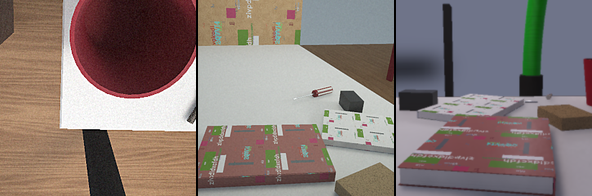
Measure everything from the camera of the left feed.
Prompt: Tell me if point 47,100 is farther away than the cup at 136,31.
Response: yes

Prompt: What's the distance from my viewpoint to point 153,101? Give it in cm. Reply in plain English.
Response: In this image, the depth of point 153,101 is roughly 33.9cm.

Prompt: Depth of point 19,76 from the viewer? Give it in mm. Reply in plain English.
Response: The z-distance from the camera to point 19,76 is 1101mm.

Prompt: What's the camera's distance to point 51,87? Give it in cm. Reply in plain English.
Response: Point 51,87 is at a depth of 112.8cm.

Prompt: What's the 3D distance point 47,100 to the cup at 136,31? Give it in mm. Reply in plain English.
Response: As the crow flies, point 47,100 to the cup at 136,31 is 871mm.

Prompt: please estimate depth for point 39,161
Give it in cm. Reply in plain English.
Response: Point 39,161 has a depth from the camera of 122.7cm.

